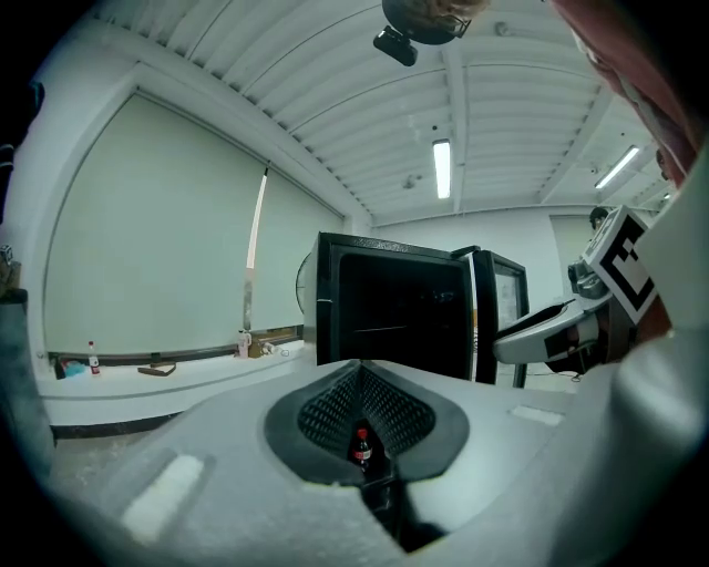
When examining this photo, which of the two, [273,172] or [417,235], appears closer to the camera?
[273,172]

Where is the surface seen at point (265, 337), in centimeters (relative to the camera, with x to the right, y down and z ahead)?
(-97.2, 60.2, 161.9)

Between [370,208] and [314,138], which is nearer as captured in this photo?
[314,138]

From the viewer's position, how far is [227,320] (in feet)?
4.214

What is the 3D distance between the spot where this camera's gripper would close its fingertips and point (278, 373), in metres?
1.653

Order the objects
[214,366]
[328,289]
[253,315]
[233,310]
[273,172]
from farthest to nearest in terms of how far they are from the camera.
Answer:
[273,172], [253,315], [233,310], [214,366], [328,289]

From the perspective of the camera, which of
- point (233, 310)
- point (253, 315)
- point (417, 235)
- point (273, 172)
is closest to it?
point (233, 310)

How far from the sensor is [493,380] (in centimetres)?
27.4

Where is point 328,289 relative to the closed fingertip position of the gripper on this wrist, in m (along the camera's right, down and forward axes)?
(-0.048, -0.041, 0.131)

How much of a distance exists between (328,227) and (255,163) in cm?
147.2

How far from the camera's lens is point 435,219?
10.565 feet

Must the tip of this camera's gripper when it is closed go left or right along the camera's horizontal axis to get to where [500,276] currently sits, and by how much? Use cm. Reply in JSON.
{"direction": "right", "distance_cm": 37.2}

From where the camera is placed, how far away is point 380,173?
233.1cm

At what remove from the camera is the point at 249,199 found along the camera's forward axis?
4.928ft

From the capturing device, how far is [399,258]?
0.295 meters

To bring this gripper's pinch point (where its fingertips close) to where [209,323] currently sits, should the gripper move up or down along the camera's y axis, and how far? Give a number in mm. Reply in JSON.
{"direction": "down", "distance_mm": 311}

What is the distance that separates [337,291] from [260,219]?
6.112ft

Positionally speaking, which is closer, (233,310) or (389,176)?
(233,310)

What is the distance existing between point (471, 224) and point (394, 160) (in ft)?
6.547

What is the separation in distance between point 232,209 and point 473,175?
129.68 inches

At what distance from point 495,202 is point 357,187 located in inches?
105.31

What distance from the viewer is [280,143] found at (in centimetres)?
149.4

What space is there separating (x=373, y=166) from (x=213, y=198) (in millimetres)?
2112

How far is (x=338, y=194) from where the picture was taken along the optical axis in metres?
2.568

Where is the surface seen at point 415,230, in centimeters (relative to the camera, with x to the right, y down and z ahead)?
(129.3, -108.9, 340.9)

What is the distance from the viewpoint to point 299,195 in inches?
84.97

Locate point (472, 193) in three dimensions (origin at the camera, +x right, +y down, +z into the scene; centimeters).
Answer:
(214.0, -162.2, 250.0)
